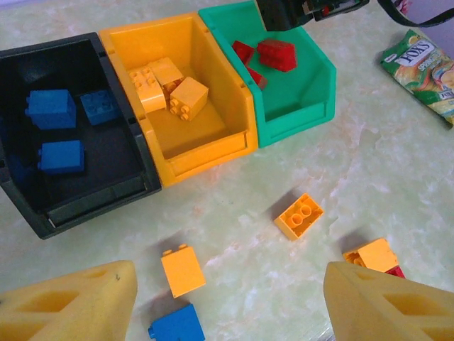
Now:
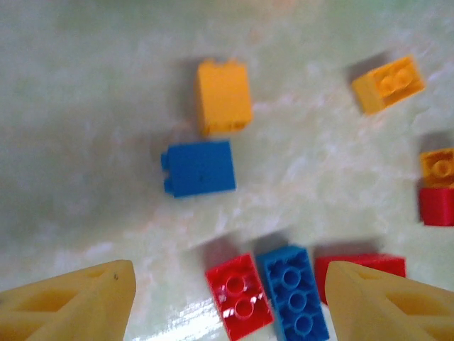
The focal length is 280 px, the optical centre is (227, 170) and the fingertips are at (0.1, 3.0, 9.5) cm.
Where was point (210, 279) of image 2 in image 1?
out of view
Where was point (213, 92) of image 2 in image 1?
[174, 273]
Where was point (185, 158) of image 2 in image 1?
[164, 327]
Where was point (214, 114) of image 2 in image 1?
[177, 289]
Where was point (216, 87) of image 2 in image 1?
[175, 268]
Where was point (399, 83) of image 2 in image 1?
[304, 215]
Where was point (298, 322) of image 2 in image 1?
out of view
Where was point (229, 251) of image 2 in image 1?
out of view
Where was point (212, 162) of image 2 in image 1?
[184, 324]
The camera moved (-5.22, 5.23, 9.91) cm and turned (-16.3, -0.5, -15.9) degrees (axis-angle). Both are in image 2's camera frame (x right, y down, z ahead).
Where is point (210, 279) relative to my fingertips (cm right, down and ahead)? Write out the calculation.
Match in image 1: out of view, so can't triangulate
Estimated depth: about 17.6 cm
Right of the camera = (x - centre x) * depth / focal length = (210 - 227) * 17.6 / 280 = -1.1 cm
Down from the camera = (y - centre y) * depth / focal length = (279 - 170) * 17.6 / 280 = 6.9 cm
Offset = (right, down, depth) - fingertips = (-1.1, 6.9, 17.6) - (0.1, 3.0, 9.5) = (-1.2, 3.9, 8.1) cm
Is that point where the fingertips would close? no
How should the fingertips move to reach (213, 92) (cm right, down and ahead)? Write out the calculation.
Match in image 1: (174, 273)
Lens distortion: small
Without the rotation = (174, 273) rotated by (16.3, 0.5, 15.9) degrees = (165, 173)
Disparity in y = 173 - 92 = 81 px
Pixels from centre = 173 - 170 = 3 px
Depth = (focal length * move down - pixels from centre * move ahead) / disparity = (280 * 5.23 - 3 * 9.91) / 81 = (1464.4 - 29.73) / 81 = 1434.67 / 81 = 17.7 cm
Right of the camera = (x - centre x) * depth / focal length = (213 - 227) * 17.7 / 280 = -0.9 cm
Down from the camera = (y - centre y) * depth / focal length = (92 - 170) * 17.7 / 280 = -4.9 cm
Offset = (right, down, depth) - fingertips = (-0.9, -4.9, 17.7) - (0.1, 3.0, 9.5) = (-1.0, -7.9, 8.2) cm
Is that point where the fingertips would close? no
